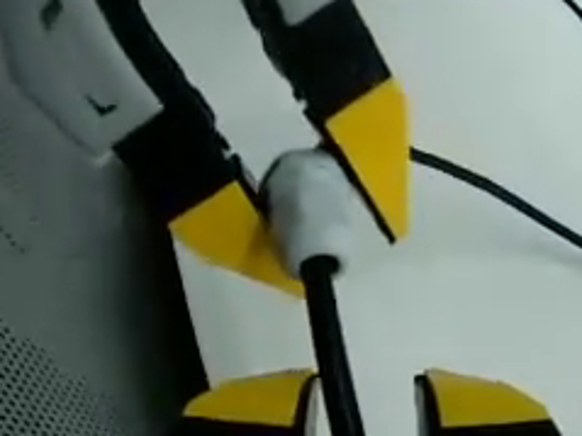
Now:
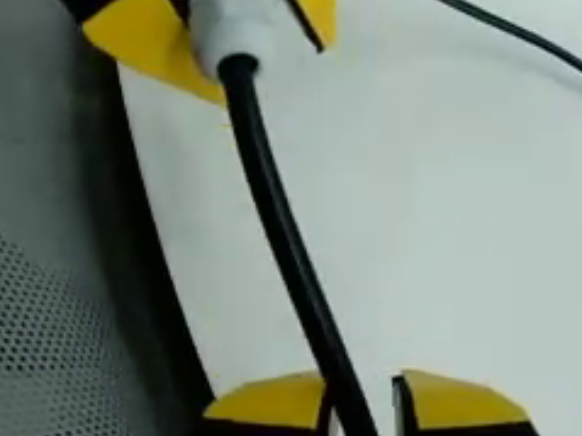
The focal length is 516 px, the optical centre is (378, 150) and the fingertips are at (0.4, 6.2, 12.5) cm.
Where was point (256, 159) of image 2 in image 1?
[329, 356]
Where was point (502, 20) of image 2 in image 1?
[538, 211]
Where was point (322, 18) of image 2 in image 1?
[397, 217]
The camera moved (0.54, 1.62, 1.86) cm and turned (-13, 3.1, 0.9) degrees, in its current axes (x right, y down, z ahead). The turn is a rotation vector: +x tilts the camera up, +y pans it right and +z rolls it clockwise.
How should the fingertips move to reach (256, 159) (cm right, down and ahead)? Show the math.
In image 1: (329, 356)
Lens distortion: too large to triangulate
Depth by eye ≈ 9.6 cm
Right of the camera = (x - centre x) × depth / focal length = (256 - 378) × 9.6 / 516 = -2.3 cm
Down from the camera = (y - centre y) × depth / focal length = (159 - 150) × 9.6 / 516 = 0.2 cm
From the fingertips = (right, down, depth) - fingertips = (-2.3, 0.2, 9.6) - (0.4, 6.2, 12.5) = (-2.7, -6.0, -2.9) cm
Between the fingers? no
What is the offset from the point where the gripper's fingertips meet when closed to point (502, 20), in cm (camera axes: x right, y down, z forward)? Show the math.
In image 1: (538, 211)
Lens distortion: too large to triangulate
Depth by eye ≈ 29.7 cm
Right of the camera ≈ 7.5 cm
Down from the camera ≈ -7.8 cm
From the fingertips = (right, down, depth) - fingertips = (7.5, -7.8, 29.7) - (0.4, 6.2, 12.5) = (7.1, -14.0, 17.2) cm
Between the fingers? no
